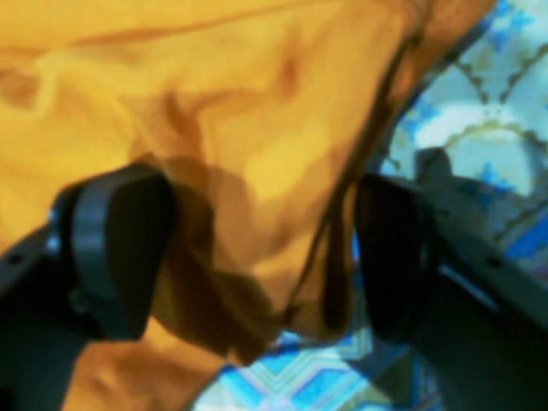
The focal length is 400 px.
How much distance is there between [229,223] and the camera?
0.302 ft

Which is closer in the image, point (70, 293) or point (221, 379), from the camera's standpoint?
point (70, 293)

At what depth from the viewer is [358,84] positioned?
0.086 meters

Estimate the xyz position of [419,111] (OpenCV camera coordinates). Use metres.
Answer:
(0.038, -0.024, 0.109)

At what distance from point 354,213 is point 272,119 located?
31 mm

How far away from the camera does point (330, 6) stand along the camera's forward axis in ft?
0.293

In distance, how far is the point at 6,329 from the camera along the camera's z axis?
0.063m

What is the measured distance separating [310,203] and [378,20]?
0.039 m

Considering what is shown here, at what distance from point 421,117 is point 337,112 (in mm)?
34

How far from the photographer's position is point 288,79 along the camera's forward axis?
9.1 cm

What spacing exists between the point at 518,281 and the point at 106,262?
0.237 feet

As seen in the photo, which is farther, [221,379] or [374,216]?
[221,379]

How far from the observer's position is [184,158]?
95mm

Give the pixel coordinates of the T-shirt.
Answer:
[250,204]

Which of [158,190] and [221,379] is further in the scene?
[221,379]

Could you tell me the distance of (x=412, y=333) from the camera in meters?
0.087

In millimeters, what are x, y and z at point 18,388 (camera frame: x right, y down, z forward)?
(-45, 32, 66)

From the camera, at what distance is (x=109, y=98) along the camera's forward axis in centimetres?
9.7
